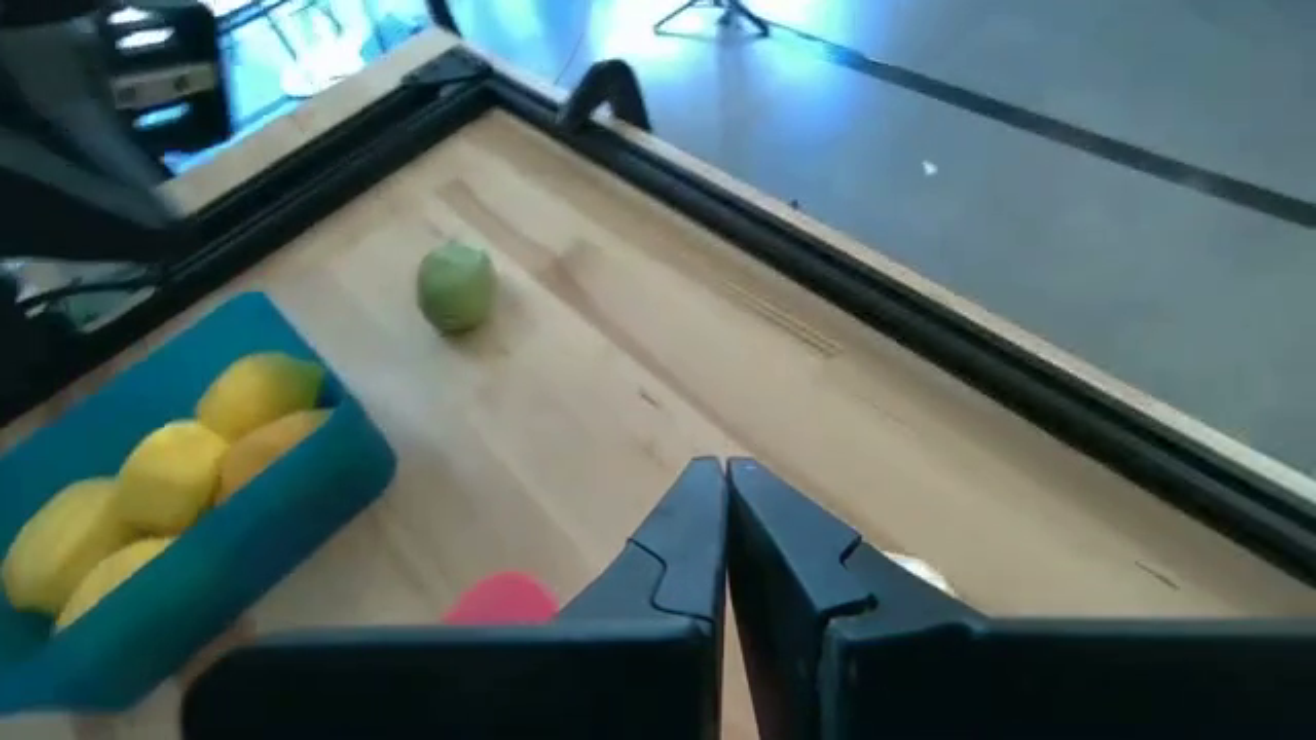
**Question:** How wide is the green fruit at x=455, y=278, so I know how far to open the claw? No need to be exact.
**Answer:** approximately 4 centimetres

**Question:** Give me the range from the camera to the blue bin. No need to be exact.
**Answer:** approximately 27 centimetres

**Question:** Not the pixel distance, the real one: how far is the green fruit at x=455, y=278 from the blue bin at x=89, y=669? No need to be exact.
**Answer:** approximately 24 centimetres

